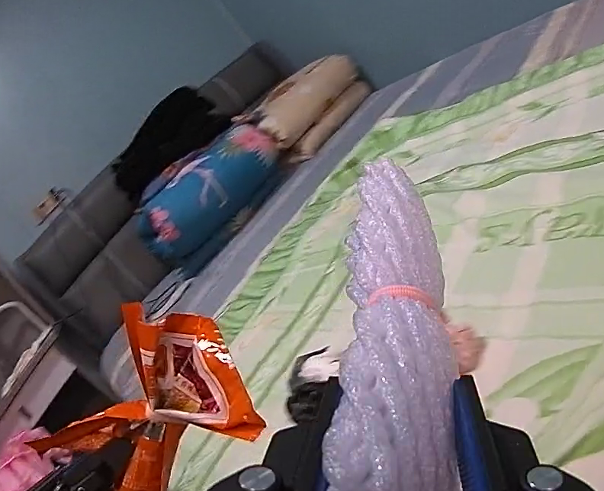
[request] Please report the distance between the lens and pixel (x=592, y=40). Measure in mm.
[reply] The camera is 932 millimeters from pixel (x=592, y=40).
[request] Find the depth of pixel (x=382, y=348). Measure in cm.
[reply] About 11.3 centimeters.
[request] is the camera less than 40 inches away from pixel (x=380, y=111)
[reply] No.
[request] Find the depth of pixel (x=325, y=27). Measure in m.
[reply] Maybe 2.252 meters.
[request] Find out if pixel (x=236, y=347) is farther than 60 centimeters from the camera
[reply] Yes.
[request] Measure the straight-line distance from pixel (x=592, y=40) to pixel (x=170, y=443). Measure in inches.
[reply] Roughly 48.3 inches in a straight line.
